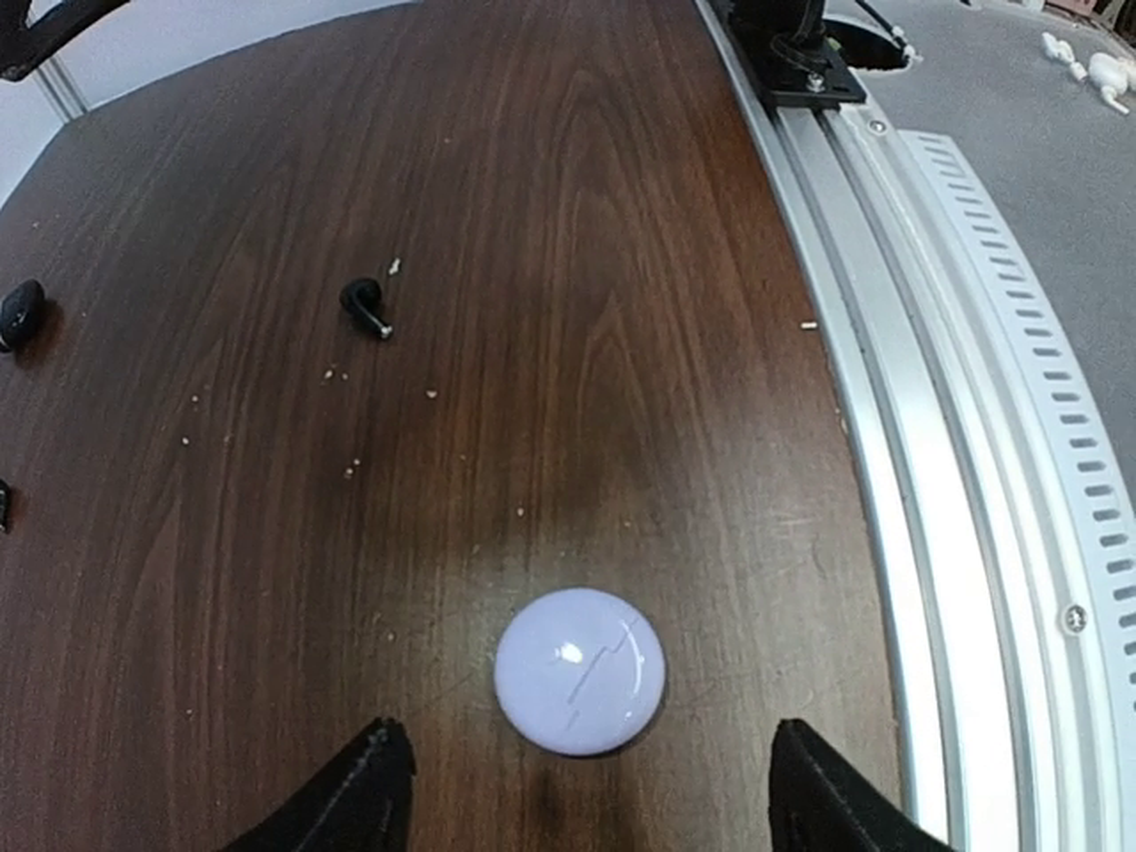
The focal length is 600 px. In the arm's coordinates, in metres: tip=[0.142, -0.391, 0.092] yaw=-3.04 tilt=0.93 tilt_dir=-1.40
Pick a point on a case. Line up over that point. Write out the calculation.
Case: at (579, 671)
Spot straight below the gripper: (609, 750)
Error right in the picture ≈ -0.008 m
Error up in the picture ≈ 0.022 m
Picture right, in the arm's axes = (cos(yaw), sin(yaw)) = (cos(-3.04), sin(-3.04)) = (-0.995, -0.101)
Picture up, in the arm's axes = (-sin(yaw), cos(yaw)) = (0.101, -0.995)
Move = error right * picture right + error up * picture up = -0.008 * (-0.995, -0.101) + 0.022 * (0.101, -0.995) = (0.010, -0.021) m
Target = tip + move = (0.142, -0.391) + (0.010, -0.021) = (0.152, -0.412) m
Length of the move = sqrt(0.010^2 + (-0.021)^2) = 0.023 m
Lined up before the move (within 0.02 m)? 0.023 >= 0.02, so no
